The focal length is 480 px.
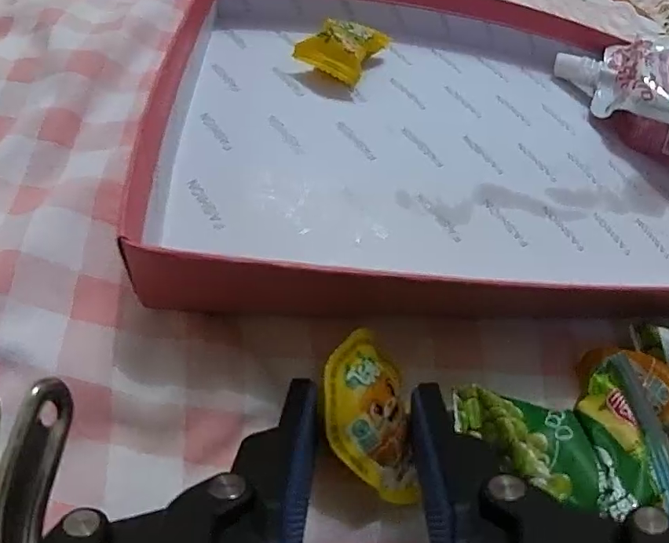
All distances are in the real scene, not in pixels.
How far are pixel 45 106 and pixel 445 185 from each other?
16.6cm

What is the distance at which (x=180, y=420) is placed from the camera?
0.12 meters

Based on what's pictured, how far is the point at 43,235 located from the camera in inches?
5.31

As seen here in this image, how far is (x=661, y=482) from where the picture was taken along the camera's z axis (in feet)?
0.32

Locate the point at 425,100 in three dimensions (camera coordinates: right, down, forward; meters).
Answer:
(0.040, -0.076, 0.202)

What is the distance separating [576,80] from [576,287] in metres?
0.17

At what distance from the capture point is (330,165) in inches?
6.77

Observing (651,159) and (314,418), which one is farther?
(651,159)

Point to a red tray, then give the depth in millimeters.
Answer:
(419, 283), 117 millimeters

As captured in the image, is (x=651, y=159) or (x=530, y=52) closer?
(x=651, y=159)

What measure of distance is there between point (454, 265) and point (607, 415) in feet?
0.23

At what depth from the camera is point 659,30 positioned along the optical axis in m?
0.48

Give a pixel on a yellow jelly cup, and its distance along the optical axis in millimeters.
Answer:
(372, 415), 110 millimeters

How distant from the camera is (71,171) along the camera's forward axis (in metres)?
0.15

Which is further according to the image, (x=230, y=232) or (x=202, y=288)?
(x=230, y=232)

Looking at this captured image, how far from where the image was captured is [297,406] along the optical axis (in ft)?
0.35

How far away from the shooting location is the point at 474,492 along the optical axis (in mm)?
79

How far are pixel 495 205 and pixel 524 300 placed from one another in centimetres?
6.0

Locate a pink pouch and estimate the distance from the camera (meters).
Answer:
(663, 97), 0.188 meters

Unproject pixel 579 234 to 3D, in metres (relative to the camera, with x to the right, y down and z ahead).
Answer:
(0.098, -0.015, 0.175)

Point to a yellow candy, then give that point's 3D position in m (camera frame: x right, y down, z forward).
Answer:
(342, 48), at (0.003, -0.093, 0.186)
